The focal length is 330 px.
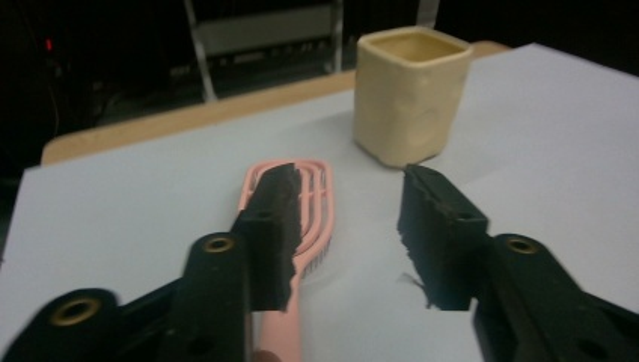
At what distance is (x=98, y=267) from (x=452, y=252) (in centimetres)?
27.0

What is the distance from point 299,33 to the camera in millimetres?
1767

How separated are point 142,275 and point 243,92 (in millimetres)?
1701

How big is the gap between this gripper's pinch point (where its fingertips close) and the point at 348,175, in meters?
0.217

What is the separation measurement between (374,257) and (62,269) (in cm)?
23.9

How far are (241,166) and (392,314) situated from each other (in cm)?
20.6

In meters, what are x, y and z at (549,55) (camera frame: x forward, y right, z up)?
(0.565, 0.400, 0.220)

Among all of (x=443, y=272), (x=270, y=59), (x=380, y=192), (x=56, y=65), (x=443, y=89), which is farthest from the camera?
(x=270, y=59)

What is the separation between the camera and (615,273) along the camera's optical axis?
242mm

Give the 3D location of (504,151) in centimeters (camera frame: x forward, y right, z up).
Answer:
(35.7, 20.2, 3.3)

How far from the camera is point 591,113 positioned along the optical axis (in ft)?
1.363

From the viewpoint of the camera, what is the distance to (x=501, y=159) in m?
0.347

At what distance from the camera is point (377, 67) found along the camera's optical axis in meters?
0.287

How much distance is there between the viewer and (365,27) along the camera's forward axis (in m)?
2.043

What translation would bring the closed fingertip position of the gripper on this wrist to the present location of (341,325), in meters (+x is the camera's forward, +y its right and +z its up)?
(0.101, 0.005, -0.087)

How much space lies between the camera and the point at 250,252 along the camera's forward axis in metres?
0.077

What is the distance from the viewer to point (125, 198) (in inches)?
12.06

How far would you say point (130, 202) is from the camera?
0.990ft

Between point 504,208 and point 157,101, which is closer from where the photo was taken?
point 504,208

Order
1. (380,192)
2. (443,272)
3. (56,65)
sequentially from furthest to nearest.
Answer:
(56,65), (380,192), (443,272)

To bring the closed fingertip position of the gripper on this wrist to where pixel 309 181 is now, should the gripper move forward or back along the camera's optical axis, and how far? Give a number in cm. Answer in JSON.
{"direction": "forward", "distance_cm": 16.1}

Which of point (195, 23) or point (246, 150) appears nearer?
point (246, 150)

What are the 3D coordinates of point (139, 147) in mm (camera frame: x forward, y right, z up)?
(370, -205, 39)

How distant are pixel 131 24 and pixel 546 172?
1.667m

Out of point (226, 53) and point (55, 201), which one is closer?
point (55, 201)

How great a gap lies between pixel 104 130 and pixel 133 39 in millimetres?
1304

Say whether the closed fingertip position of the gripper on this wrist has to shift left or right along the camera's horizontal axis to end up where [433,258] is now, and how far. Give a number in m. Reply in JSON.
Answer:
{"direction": "right", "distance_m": 0.018}
